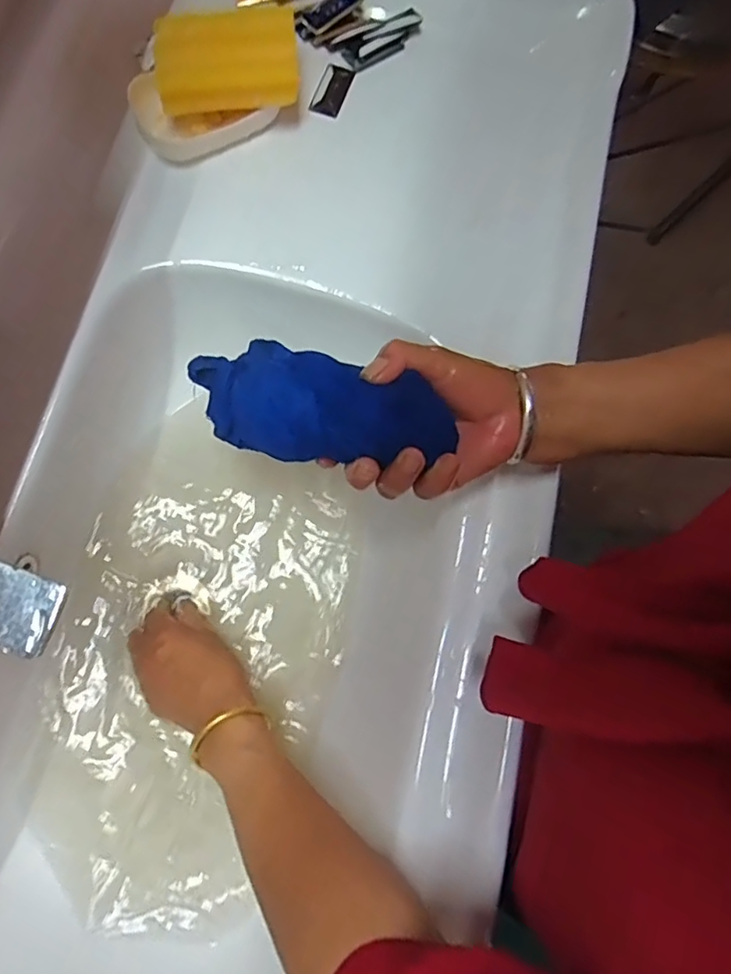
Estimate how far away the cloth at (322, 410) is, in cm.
35.9
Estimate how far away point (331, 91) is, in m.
0.503
